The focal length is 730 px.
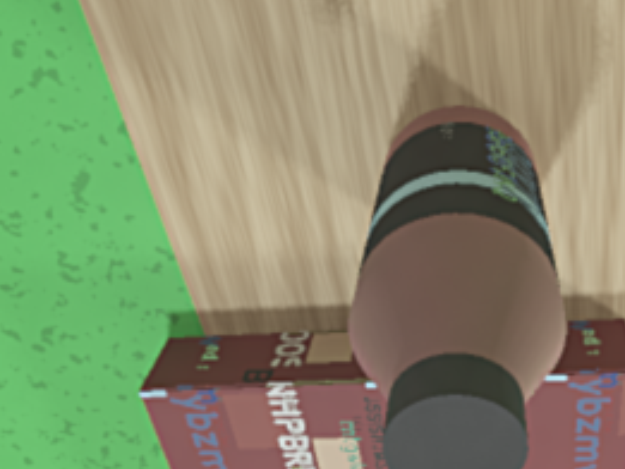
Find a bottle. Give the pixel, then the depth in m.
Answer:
[458,302], 0.155 m

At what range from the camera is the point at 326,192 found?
265mm

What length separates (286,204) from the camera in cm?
27.0

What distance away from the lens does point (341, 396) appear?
0.883 feet

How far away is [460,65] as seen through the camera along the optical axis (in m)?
0.233

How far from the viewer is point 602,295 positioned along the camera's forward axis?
26.4 cm
